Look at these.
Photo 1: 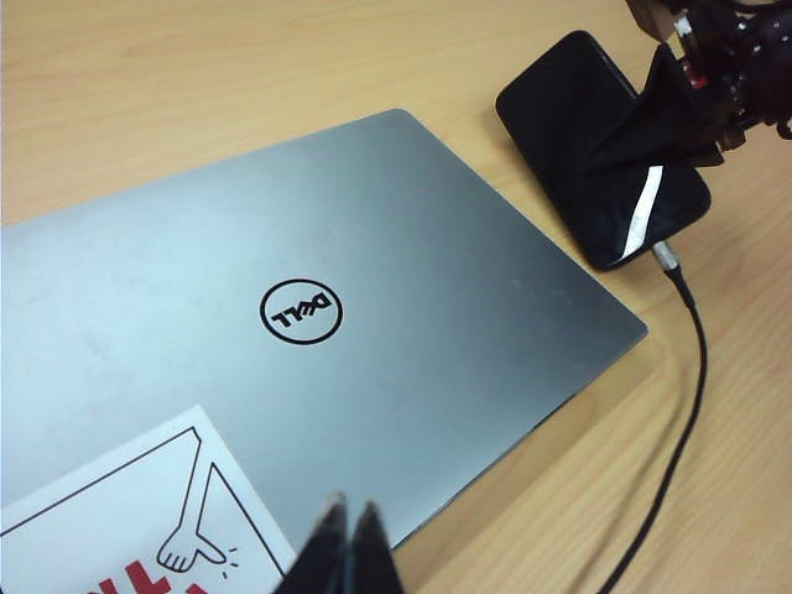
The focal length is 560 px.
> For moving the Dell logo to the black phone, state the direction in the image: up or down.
up
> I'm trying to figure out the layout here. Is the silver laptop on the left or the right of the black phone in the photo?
left
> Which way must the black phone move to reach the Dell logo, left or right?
left
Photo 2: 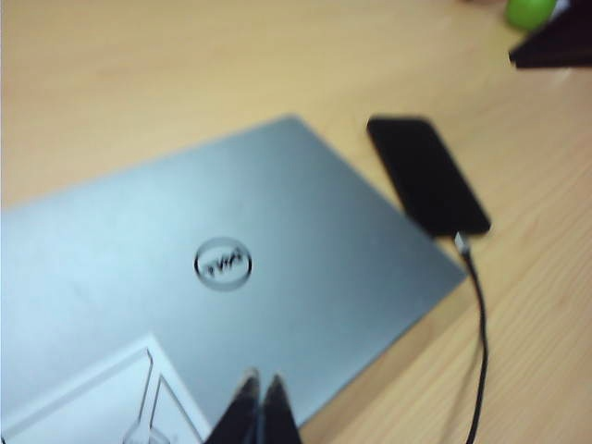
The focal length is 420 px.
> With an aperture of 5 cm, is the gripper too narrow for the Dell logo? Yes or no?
no
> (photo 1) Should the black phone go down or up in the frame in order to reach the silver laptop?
down
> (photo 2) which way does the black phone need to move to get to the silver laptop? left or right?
left
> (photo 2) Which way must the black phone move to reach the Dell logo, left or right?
left
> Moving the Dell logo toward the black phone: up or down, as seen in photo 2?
up
